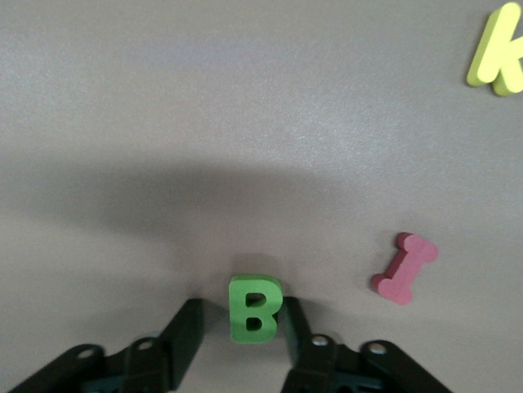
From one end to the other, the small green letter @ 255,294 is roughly 1.3 inches.
